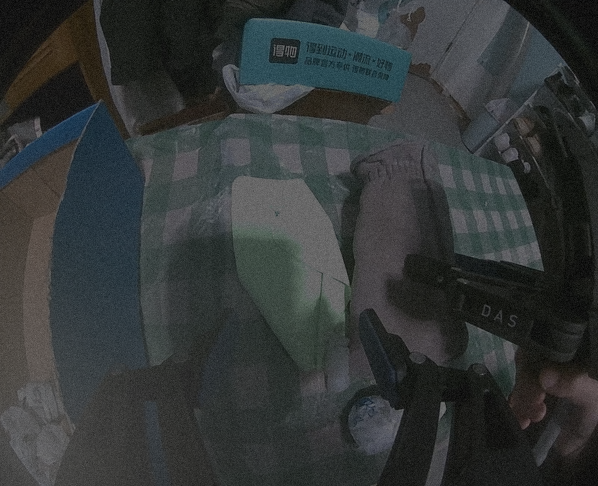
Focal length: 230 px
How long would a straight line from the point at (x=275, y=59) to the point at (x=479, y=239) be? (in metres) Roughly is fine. 0.44 metres
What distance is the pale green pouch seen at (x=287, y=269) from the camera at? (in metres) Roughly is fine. 0.19 metres
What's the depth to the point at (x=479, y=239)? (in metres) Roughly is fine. 0.26 metres
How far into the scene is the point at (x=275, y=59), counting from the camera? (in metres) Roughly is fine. 0.29 metres
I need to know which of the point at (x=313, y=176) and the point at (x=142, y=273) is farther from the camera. the point at (x=313, y=176)
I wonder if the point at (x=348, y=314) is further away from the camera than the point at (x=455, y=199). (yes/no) no
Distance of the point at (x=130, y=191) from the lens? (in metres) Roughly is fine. 0.16 metres
